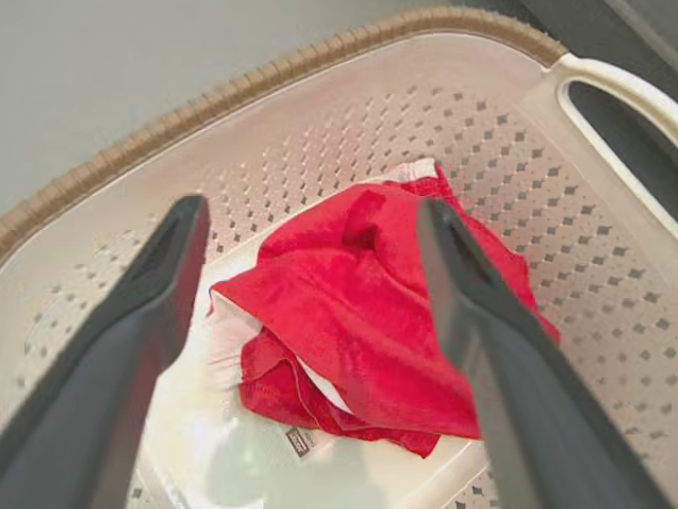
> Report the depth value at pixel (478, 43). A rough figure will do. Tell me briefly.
10 inches or so.
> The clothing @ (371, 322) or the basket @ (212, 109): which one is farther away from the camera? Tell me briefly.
The clothing is the more distant one.
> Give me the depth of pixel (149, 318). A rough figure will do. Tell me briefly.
Maybe 3 inches.
